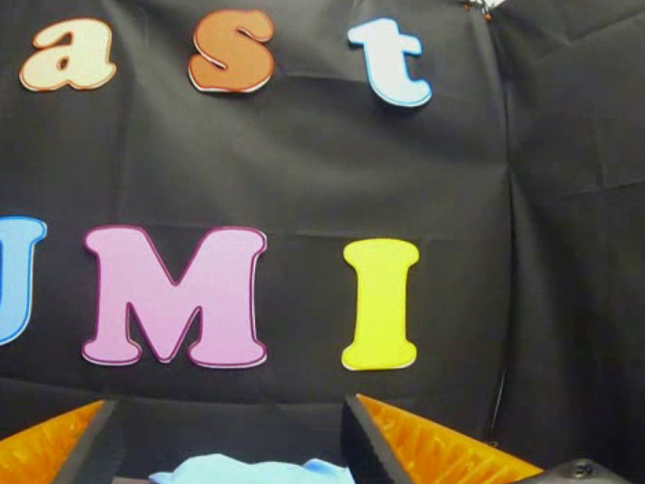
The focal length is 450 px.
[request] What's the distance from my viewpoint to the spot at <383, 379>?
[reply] approximately 87 centimeters
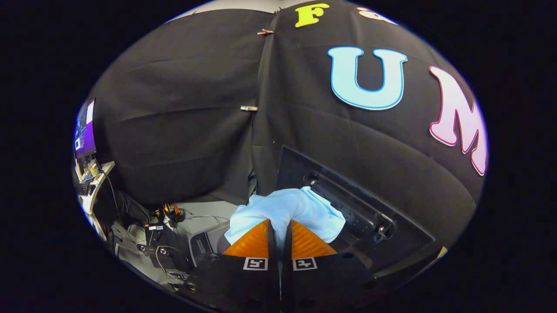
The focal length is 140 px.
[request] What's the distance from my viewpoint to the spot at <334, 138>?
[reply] approximately 54 centimeters
